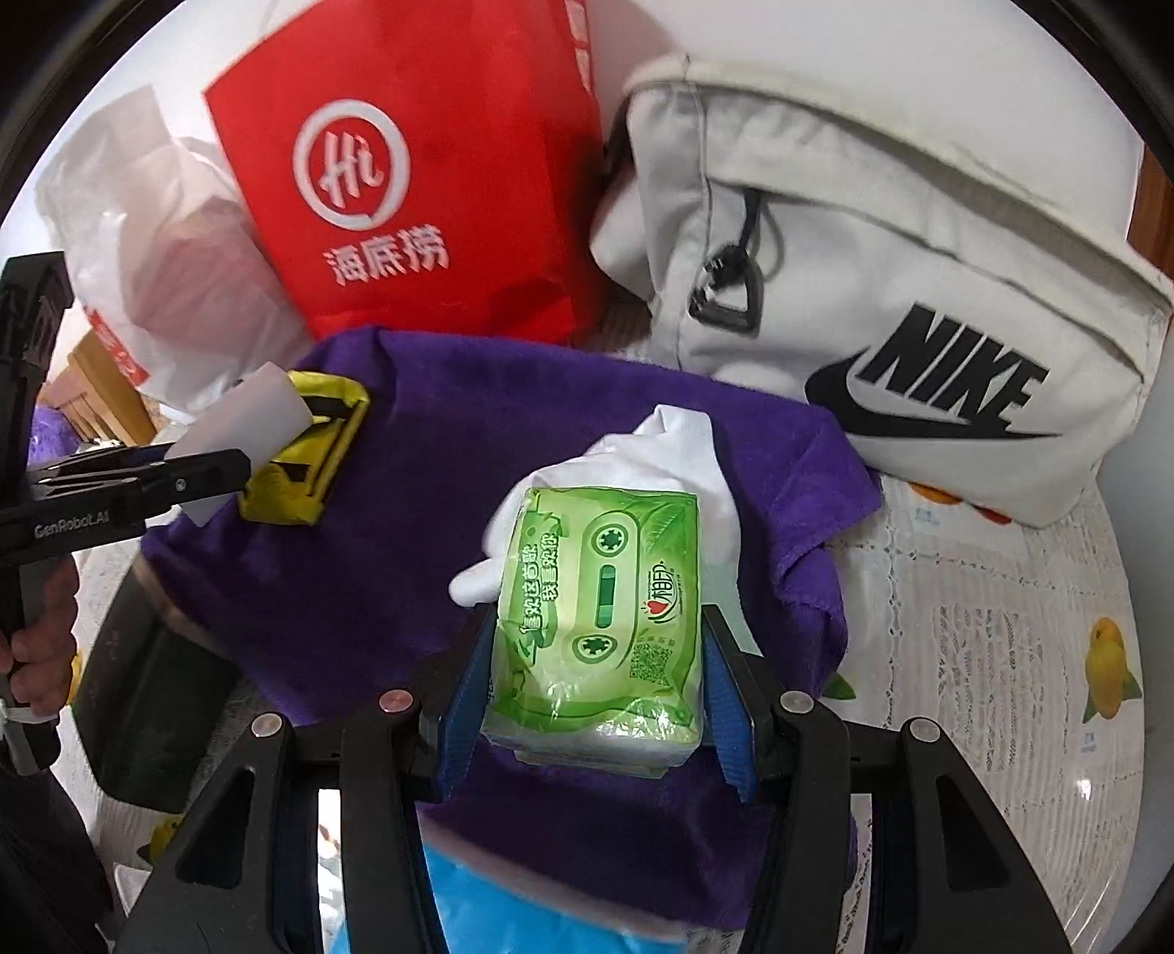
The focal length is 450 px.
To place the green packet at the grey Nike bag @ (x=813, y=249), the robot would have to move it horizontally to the right in the image.
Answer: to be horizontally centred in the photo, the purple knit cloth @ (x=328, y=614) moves right.
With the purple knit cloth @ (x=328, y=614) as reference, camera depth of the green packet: closer.
